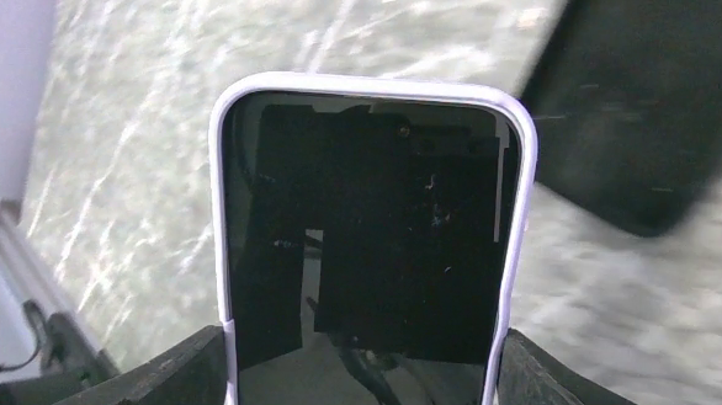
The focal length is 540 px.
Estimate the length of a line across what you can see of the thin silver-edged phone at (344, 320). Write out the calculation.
Physical span ≈ 7.5 cm
Edges: (220, 311), (505, 332)
Span in pixels = √((505 - 220)² + (332 - 311)²) = 286 px
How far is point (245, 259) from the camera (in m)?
0.135
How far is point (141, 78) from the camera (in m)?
0.404
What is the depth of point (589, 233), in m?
0.198
